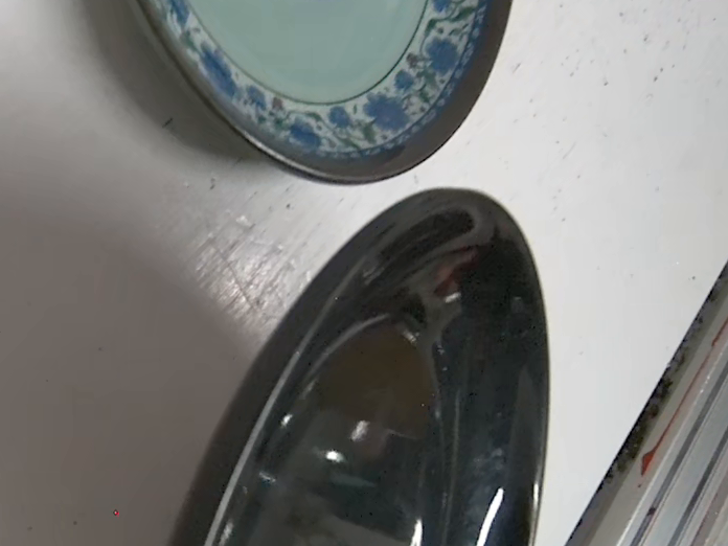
> Depth reading at the surface at (528, 521), in cm?
About 19.7 centimeters
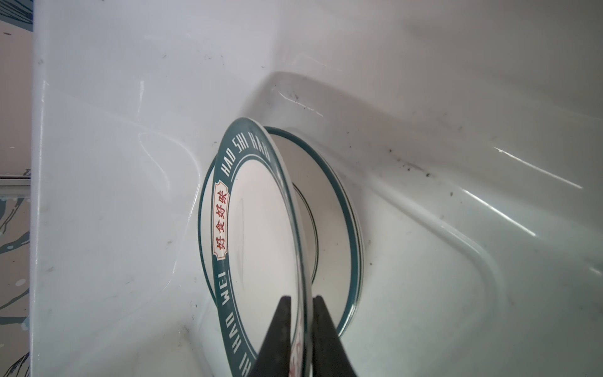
> Depth reading at the surface at (114, 169), in cm?
About 16.8 centimeters
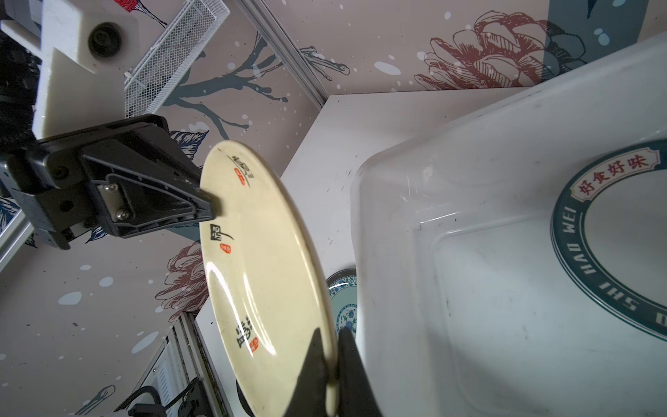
> Depth reading at the surface at (300, 302), in cm?
About 12.0 centimeters
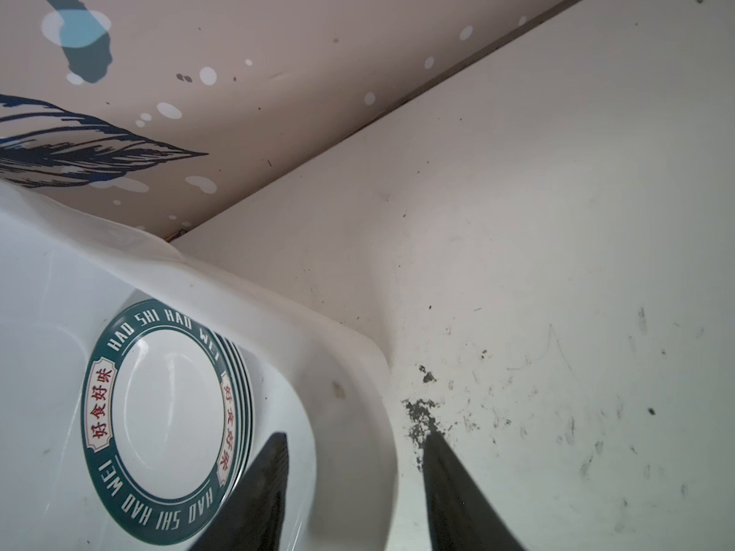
> Depth reading at the surface at (126, 464), in cm?
About 26.3 centimeters
